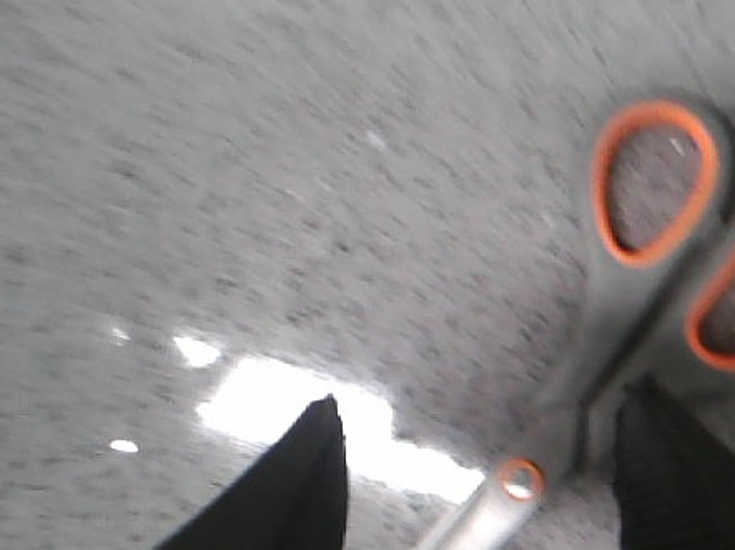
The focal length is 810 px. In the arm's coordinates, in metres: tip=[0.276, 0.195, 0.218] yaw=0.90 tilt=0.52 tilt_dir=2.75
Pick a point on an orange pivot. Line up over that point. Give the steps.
Orange pivot: pixel (519, 479)
Where the gripper would land: (551, 400)
Error right in the picture ~ -0.008 m
Error up in the picture ~ -0.019 m
Picture right, in the arm's axes = (cos(yaw), sin(yaw)) = (cos(0.90), sin(0.90)) = (0.622, 0.783)
Picture up, in the arm's axes = (-sin(yaw), cos(yaw)) = (-0.783, 0.622)
Move = error right * picture right + error up * picture up = -0.008 * (0.622, 0.783) + (-0.019) * (-0.783, 0.622) = (0.010, -0.018) m
Target = tip + move = (0.276, 0.195) + (0.010, -0.018) = (0.286, 0.177) m
Length of the move = sqrt(0.010**2 + (-0.018)**2) = 0.021 m
Lined up already (within 0.02 m)? 0.021 >= 0.02, so no
